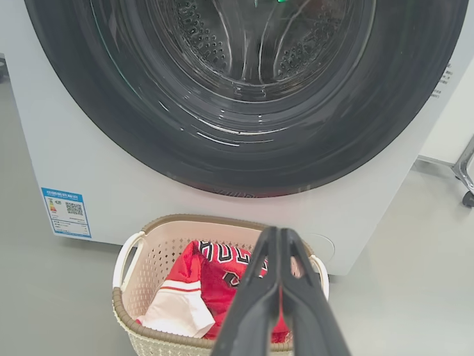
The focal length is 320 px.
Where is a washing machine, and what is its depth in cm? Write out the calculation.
Pixel: (236, 83)
Endpoints: (20, 115), (437, 115)
Size in the image = 437 − 20 = 417 px
Real size ≈ 56.5 cm
Depth = focal length × real size ÷ size in the image = 320 × 56.5 ÷ 417 = 43.4 cm
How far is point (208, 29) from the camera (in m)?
0.407
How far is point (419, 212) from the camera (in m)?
0.946
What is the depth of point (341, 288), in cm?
63.4
